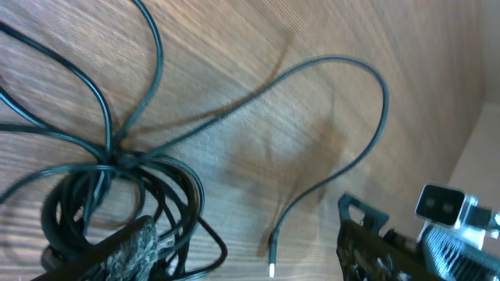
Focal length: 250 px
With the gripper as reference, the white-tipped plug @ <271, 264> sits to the right.
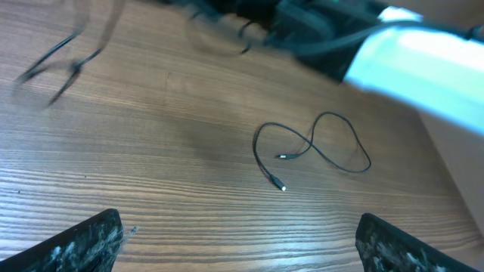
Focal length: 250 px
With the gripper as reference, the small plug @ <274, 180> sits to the right.
